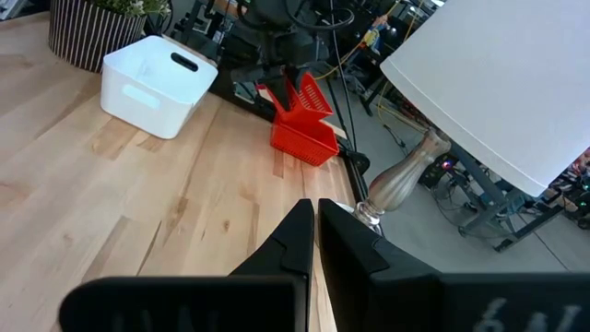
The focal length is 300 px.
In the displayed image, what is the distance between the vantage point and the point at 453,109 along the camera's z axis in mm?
308

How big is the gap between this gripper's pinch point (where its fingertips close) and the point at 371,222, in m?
0.412

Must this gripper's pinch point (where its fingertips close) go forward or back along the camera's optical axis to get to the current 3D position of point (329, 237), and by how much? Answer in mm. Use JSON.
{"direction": "back", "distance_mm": 23}

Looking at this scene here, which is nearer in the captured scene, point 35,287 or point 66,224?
point 35,287

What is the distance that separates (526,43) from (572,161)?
0.447ft

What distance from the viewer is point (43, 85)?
44.0 cm

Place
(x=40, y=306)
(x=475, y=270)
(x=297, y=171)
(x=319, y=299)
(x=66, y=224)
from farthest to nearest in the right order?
(x=475, y=270) > (x=297, y=171) > (x=319, y=299) > (x=66, y=224) > (x=40, y=306)

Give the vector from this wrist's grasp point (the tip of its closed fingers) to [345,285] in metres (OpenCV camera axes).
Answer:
(0.002, 0.011, -0.036)

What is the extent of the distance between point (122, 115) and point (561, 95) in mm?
551

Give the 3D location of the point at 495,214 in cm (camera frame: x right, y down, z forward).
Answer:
(198.8, 48.9, 293.6)

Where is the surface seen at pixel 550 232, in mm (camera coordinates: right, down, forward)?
(3781, 1001, 4377)

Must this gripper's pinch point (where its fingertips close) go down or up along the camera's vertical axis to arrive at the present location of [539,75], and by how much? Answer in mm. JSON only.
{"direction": "up", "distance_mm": 103}

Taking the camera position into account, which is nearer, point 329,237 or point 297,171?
point 329,237

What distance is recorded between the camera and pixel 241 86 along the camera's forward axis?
0.750 meters

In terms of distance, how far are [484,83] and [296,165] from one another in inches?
16.09

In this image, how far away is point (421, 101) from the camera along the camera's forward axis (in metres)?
0.325

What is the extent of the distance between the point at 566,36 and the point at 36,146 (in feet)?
1.878

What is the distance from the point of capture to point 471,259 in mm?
2768

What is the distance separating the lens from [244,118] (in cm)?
68.2

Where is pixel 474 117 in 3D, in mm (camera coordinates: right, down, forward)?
(183, -47, 302)

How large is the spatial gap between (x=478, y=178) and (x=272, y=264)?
362.2 centimetres

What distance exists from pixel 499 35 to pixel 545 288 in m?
0.340

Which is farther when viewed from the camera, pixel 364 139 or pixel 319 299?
pixel 364 139

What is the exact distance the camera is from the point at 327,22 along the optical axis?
47.5cm

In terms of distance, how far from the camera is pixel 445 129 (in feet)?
1.018

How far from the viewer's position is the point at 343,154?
81.2cm

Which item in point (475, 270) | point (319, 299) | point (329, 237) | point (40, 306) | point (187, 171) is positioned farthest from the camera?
point (475, 270)
